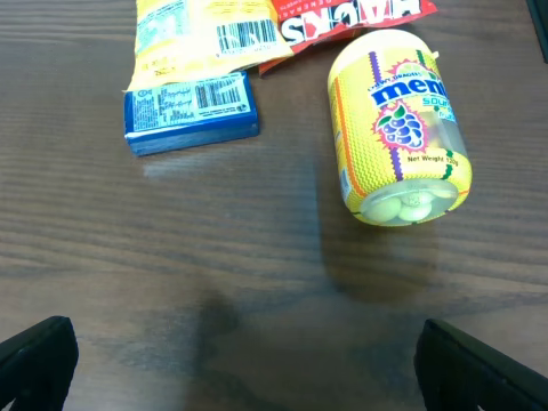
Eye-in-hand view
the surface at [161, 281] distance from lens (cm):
18.6
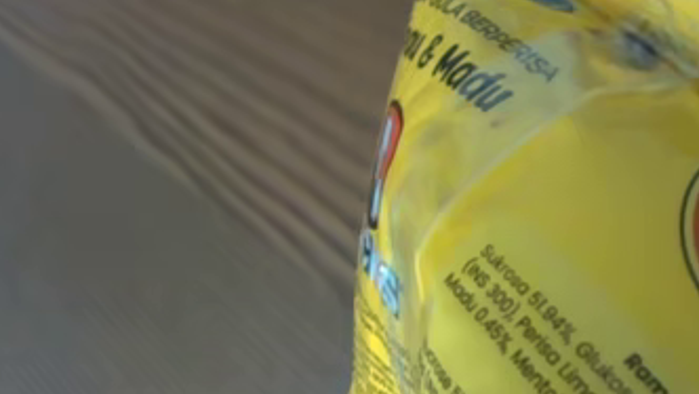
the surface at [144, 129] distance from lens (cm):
29.3
